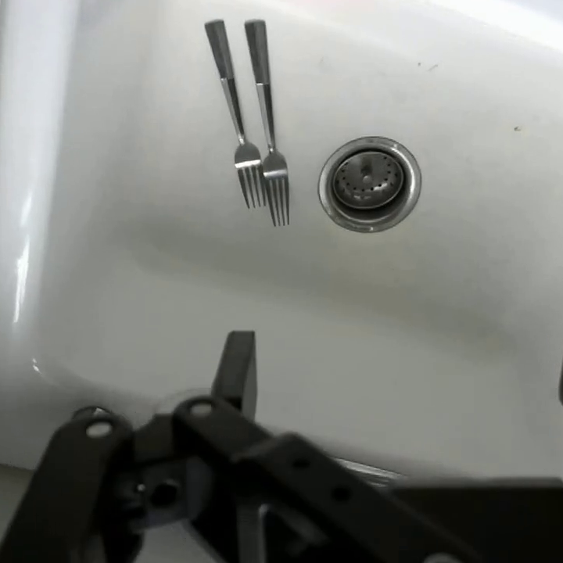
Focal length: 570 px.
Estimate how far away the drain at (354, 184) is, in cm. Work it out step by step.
Physical size ≈ 11.2 cm
Edge pixels: (319, 184), (419, 184)
Apparent size = 419 − 319 = 100 px
Depth = focal length × physical size / apparent size = 570 × 11.2 / 100 = 63.8 cm
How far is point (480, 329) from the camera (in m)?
0.733
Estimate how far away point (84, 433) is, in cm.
10.5
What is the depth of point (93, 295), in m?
0.611
